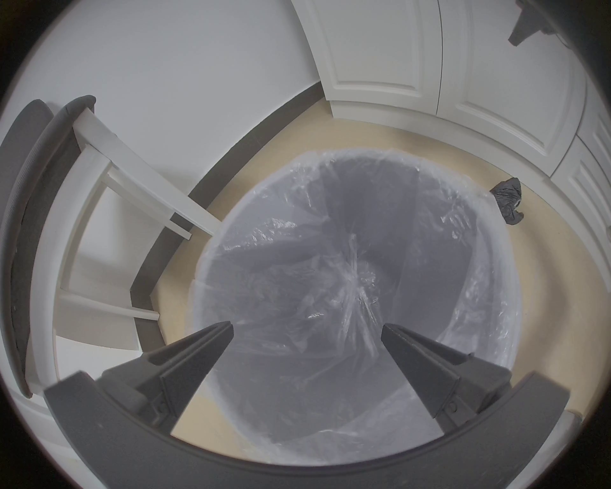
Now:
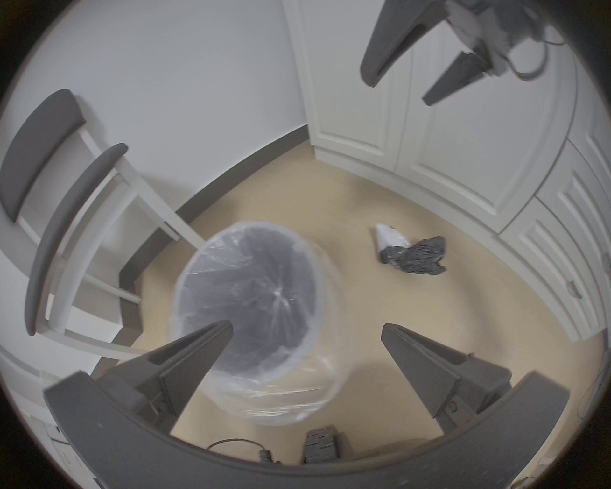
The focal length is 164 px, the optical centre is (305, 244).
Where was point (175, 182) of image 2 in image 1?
[175, 169]
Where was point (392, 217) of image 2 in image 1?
[445, 166]
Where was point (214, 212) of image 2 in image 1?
[226, 196]
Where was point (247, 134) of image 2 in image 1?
[249, 101]
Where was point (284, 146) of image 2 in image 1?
[293, 111]
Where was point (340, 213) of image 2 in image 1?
hidden
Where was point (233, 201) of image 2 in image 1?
[248, 179]
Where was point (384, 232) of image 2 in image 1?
[455, 178]
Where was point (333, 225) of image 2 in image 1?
hidden
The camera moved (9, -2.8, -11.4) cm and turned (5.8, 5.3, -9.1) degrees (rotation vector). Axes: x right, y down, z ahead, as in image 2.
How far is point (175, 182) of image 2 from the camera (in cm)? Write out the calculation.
Same point in image 1: (175, 169)
Lens distortion: too large to triangulate
Depth ≈ 53.2 cm
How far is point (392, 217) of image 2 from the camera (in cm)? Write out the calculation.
Same point in image 1: (445, 166)
Lens distortion: too large to triangulate
Depth ≈ 51.1 cm
